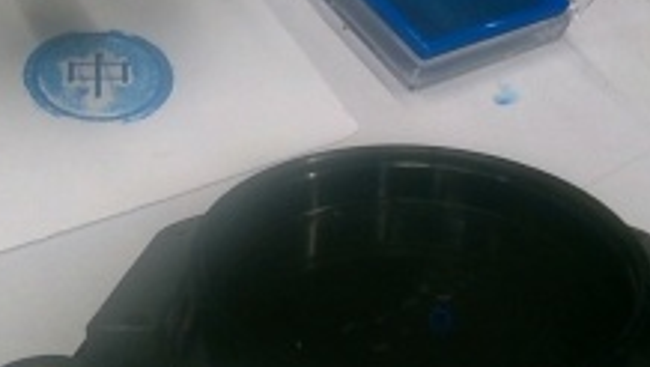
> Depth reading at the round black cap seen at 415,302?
Around 4.3in.
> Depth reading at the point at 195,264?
Around 3.5in.
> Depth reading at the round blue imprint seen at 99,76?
Around 8.4in.
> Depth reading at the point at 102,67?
Around 8.5in.
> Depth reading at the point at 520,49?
Around 10.4in.
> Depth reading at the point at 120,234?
Around 7.0in.
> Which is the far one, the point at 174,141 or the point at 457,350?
The point at 174,141.
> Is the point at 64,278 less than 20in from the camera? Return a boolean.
True
